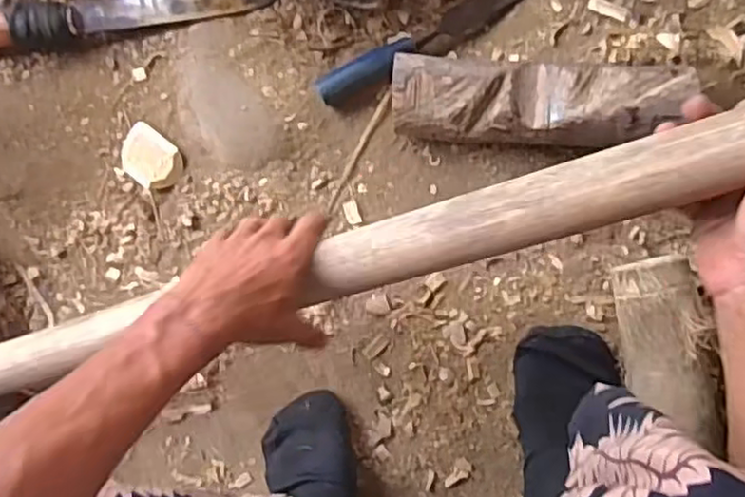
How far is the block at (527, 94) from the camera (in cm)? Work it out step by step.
Endpoints: (392, 75), (701, 91)
Physical size ~ 28.6 cm
Apparent size = sqrt((701 - 392)**2 + (91 - 75)**2) = 309 px
Focal length ~ 680 px
Distance = focal length * physical size / apparent size = 680 * 28.6 / 309 = 62.9 cm
